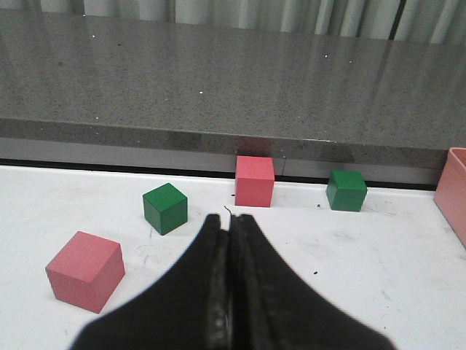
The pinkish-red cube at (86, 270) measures 7.9 cm across.
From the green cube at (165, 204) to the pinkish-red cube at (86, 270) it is 14.1 cm.
